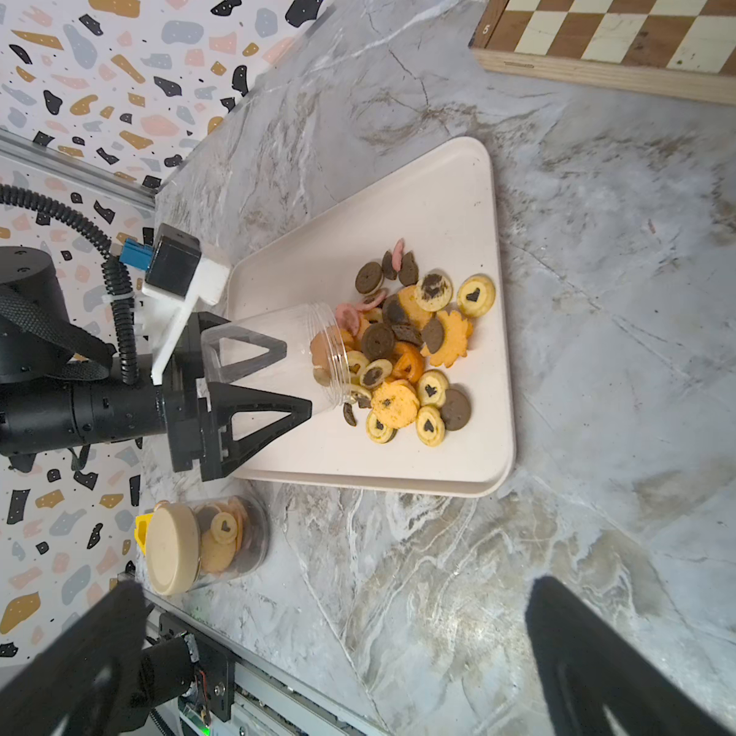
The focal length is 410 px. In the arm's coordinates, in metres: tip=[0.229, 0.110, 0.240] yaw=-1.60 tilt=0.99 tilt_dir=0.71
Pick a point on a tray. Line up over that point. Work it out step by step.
Tray: at (430, 205)
Going straight down, the gripper lands at: (605, 513)
Error right in the image ≈ -0.107 m
Error up in the image ≈ 0.232 m
Image right, in the arm's axes = (cos(yaw), sin(yaw)) = (cos(-1.60), sin(-1.60)) = (-0.029, -1.000)
Image up, in the arm's axes = (-sin(yaw), cos(yaw)) = (1.000, -0.029)
Move = error right × image right + error up × image up = -0.107 × (-0.029, -1.000) + 0.232 × (1.000, -0.029) = (0.235, 0.100) m
Target = tip + move = (0.229, 0.110) + (0.235, 0.100) = (0.464, 0.210) m
Distance to move = √(0.235² + 0.100²) = 0.255 m
Lined up before the move (within 0.02 m)? 0.255 ≥ 0.02, so no
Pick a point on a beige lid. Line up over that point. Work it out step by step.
Beige lid: at (172, 530)
Going straight down, the gripper lands at: (605, 513)
Error right in the image ≈ -0.349 m
Error up in the image ≈ -0.039 m
Image right, in the arm's axes = (cos(yaw), sin(yaw)) = (cos(-1.60), sin(-1.60)) = (-0.029, -1.000)
Image up, in the arm's axes = (-sin(yaw), cos(yaw)) = (1.000, -0.029)
Move = error right × image right + error up × image up = -0.349 × (-0.029, -1.000) + (-0.039) × (1.000, -0.029) = (-0.029, 0.350) m
Target = tip + move = (0.229, 0.110) + (-0.029, 0.350) = (0.200, 0.460) m
Distance to move = √((-0.029)² + 0.350²) = 0.351 m
Lined up before the move (within 0.02 m)? 0.351 ≥ 0.02, so no
